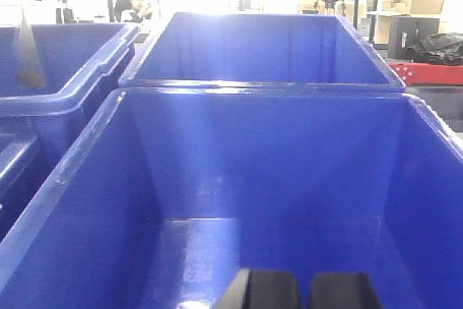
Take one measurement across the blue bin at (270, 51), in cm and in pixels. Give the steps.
Real span ≈ 33.4 cm
Edge pixels: (144, 49), (376, 54)
Apparent span = √((376 − 144)² + (54 − 49)²) = 232 px
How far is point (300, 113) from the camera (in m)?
0.58
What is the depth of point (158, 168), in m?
0.59
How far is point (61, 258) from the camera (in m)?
0.35
